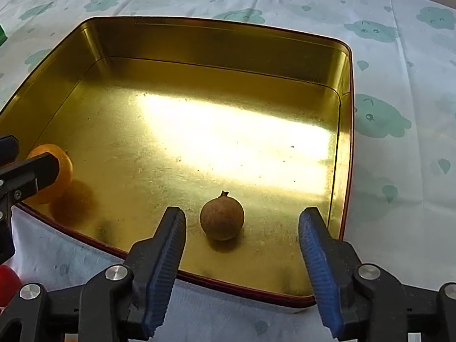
**Question:** To make the red tomato at (2,283) bump the small brown round fruit at (219,215) by a sideways shove, should the shove go leftward or rightward, as the camera sees it?
A: rightward B: leftward
**Answer:** A: rightward

**Question:** To make space for a caption beside the red tomato at (2,283), away from the small brown round fruit at (219,215), should the image be padded on the left or right edge?
A: left B: right
**Answer:** A: left

